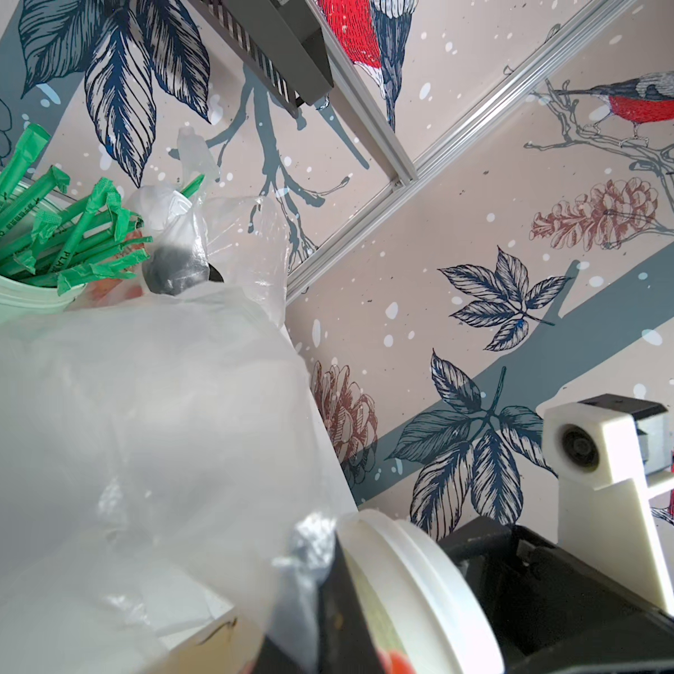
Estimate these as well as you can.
I need the approach-axis distance from the fingertips to the green straw wrappers at column 49, row 233. Round it.
Roughly 18 centimetres.
Relative to the gripper, how far over to the left or right is the green straw wrappers at column 49, row 233? Round it.
17 centimetres left.
Report the green straw wrappers at column 49, row 233's offset above or below the gripper's aim line in the gripper's frame. Round it.
3 centimetres up.
